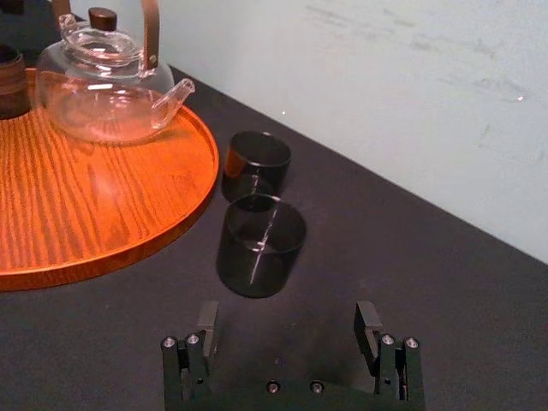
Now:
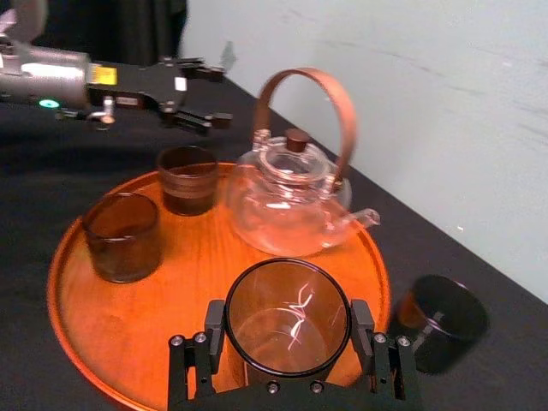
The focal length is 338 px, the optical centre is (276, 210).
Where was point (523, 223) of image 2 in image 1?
[324, 94]
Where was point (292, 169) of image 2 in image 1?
[103, 48]
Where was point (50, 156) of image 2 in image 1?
out of view
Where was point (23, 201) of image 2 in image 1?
out of view
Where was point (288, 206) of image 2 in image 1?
[109, 86]
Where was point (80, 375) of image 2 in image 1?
out of view
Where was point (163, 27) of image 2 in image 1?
out of view
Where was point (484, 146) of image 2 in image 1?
[287, 32]
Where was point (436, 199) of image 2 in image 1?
[261, 90]
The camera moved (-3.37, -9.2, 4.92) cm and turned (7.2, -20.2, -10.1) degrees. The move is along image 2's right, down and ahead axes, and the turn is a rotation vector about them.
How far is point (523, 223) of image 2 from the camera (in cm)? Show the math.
Same point in image 1: (324, 94)
Lens distortion: small
Corrected for the turn = (324, 94) rotated by (-7.2, 20.2, 10.1) degrees = (472, 150)
Shift in y = 150 - 223 = -73 px
Pixels from centre = 150 - 210 = -60 px
Depth = (focal length * move down - pixels from centre * move ahead) / shift = (338 * (-9.2) - (-60) * 4.92) / (-73) = (-3109.6 - (-295.2)) / (-73) = -2814.4 / (-73) = 38.6 cm
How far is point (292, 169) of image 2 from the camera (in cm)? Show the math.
Same point in image 1: (103, 48)
Lens distortion: small
Corrected for the turn = (103, 48) rotated by (-7.2, 20.2, 10.1) degrees = (262, 95)
Shift in y = 95 - 169 = -74 px
Pixels from centre = 95 - 210 = -115 px
Depth = (focal length * move down - pixels from centre * move ahead) / shift = (338 * (-9.2) - (-115) * 4.92) / (-74) = (-3109.6 - (-565.8)) / (-74) = -2543.8 / (-74) = 34.4 cm
